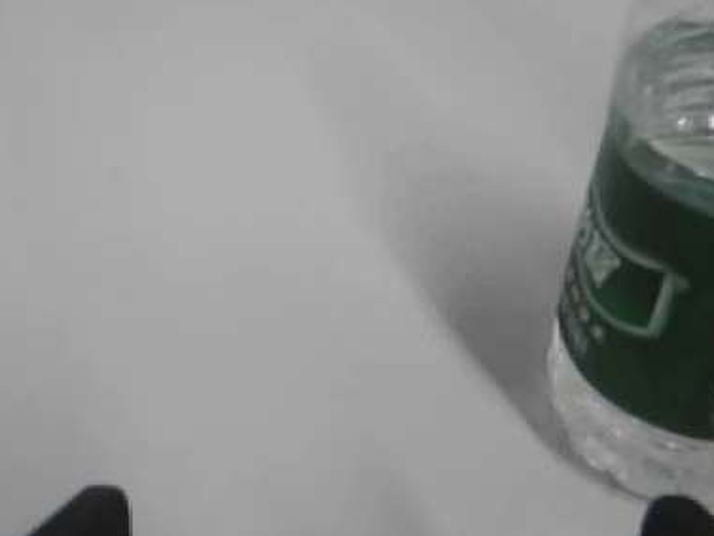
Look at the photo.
Q: Depth to point column 563, row 411, please. In mm, please.
A: 203 millimeters
Q: For this image, determine the depth of point column 483, row 245. In mm, please.
A: 262 millimeters
Q: Which of these is closer to the viewer: point column 641, row 370 or point column 394, row 194?
A: Point column 641, row 370
Q: Compare the depth of point column 194, row 411 and point column 209, row 71; which is closer to the camera?
A: Point column 194, row 411
Q: Range to point column 65, row 139 in mm?
A: 301 millimeters
Q: What is the true 3D distance from point column 483, row 245 to point column 194, row 411 in mm?
A: 96 millimeters
